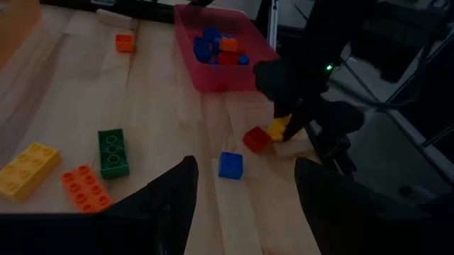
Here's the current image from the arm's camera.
Operator: Would the wider orange brick at pixel (89, 195) appear on the right or left if this photo were shown unmirrored?
A. right
B. left
Robot: B.
Operator: If the wider orange brick at pixel (89, 195) were nudged slightly rightward in the image, would it get farther sideways from the small blue block at pixel (230, 160)?
A. yes
B. no
Robot: B.
